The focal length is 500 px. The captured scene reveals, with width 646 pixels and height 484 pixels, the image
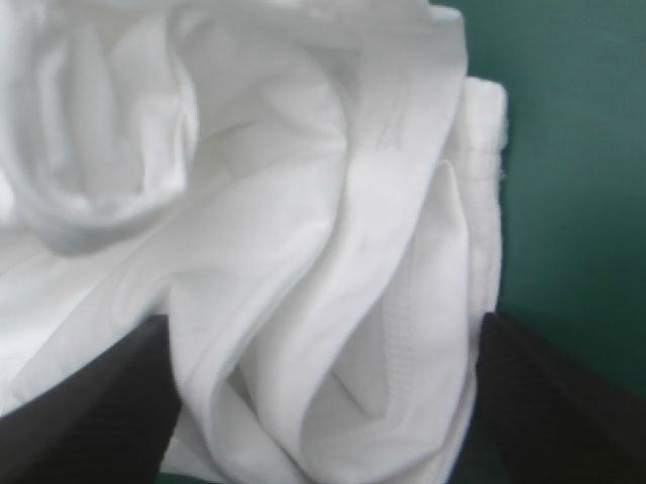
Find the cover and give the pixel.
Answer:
(394, 171)

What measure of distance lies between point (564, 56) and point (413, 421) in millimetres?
91

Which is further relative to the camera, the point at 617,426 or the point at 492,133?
the point at 492,133

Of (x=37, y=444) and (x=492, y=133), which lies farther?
(x=492, y=133)

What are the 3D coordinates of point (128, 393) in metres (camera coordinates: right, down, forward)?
(-0.036, 0.032, 0.093)

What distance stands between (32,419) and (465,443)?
97 millimetres

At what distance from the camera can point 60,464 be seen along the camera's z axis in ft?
0.23

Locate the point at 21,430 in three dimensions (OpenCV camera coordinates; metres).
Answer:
(-0.043, 0.031, 0.073)

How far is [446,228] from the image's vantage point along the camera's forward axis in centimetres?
12.1

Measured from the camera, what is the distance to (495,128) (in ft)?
0.39

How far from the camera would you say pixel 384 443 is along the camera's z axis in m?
0.12

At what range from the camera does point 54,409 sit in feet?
0.26

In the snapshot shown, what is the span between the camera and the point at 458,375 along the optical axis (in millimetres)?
118

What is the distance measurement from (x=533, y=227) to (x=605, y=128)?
0.03m

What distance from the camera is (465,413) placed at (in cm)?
12.0

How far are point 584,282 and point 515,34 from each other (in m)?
0.06

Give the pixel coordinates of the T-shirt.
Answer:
(284, 202)

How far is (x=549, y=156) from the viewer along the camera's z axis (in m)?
0.12
